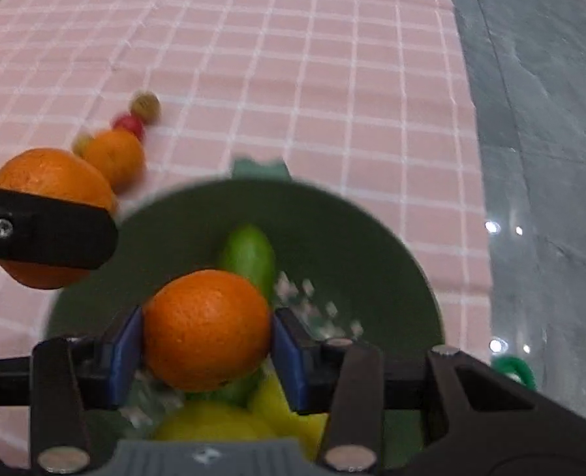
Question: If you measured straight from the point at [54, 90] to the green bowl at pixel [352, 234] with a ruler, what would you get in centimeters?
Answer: 34cm.

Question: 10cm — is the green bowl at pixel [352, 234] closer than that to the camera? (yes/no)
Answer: No.

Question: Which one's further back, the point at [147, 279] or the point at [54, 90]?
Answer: The point at [54, 90].

